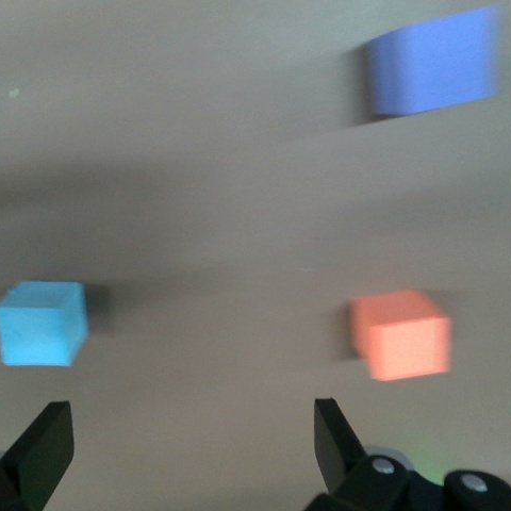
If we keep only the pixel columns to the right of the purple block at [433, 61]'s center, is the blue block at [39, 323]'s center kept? No.
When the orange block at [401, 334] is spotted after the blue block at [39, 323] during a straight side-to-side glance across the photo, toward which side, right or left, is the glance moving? Right.
